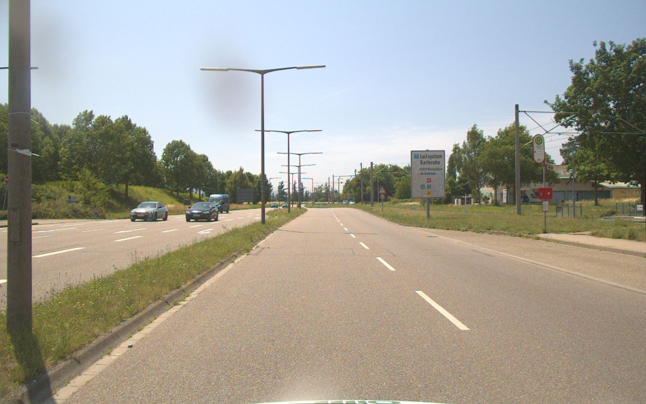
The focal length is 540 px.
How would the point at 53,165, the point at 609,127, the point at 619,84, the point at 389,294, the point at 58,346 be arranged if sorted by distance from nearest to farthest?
the point at 58,346, the point at 389,294, the point at 619,84, the point at 609,127, the point at 53,165

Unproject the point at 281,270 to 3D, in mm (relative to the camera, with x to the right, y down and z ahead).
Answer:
(-1076, 1553, 12413)

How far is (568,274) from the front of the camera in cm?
1236

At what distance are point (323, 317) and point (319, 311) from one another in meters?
0.45

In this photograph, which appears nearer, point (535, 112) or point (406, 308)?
point (406, 308)

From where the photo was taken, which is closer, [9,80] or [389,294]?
[9,80]

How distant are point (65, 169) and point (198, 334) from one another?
65.1m

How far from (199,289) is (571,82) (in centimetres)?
4327

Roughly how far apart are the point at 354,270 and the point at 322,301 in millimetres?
3977

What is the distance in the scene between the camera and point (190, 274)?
1009 centimetres

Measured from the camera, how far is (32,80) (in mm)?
5384

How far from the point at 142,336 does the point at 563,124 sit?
46865mm

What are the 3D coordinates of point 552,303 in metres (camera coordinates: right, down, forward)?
(3.55, 1.57, 8.59)

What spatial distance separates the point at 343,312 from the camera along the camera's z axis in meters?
7.70

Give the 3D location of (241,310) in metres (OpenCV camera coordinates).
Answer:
(-1.24, 1.52, 7.75)

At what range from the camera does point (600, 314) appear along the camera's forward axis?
7.76 m

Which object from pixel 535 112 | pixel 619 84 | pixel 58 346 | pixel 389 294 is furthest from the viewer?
pixel 619 84

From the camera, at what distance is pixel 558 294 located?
9.49 metres

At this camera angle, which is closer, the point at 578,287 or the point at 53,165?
the point at 578,287

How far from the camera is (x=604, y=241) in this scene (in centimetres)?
1827

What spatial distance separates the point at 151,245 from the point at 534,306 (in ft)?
45.2

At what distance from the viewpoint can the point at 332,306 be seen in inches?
318

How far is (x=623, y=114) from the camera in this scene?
1701 inches
